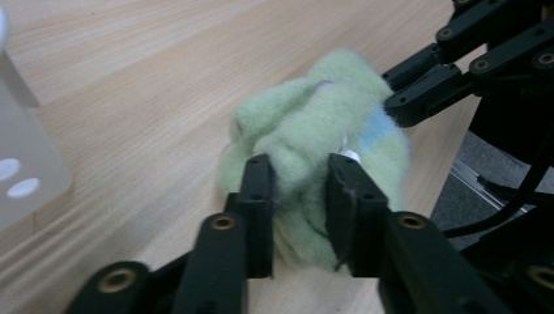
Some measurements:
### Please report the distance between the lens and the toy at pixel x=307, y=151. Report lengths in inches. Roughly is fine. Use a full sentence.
The distance from the camera to the toy at pixel x=307, y=151 is 4 in.

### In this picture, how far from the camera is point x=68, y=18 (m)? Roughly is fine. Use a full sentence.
Measured from the camera, point x=68, y=18 is 0.17 m away.

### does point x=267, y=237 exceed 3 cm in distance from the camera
yes

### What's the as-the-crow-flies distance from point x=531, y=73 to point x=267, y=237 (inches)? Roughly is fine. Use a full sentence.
The real-world distance between point x=531, y=73 and point x=267, y=237 is approximately 5 in.

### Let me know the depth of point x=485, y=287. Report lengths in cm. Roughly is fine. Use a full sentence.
Looking through the camera, point x=485, y=287 is about 5 cm away.

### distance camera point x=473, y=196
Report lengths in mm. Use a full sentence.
Point x=473, y=196 has a depth from the camera of 1099 mm.

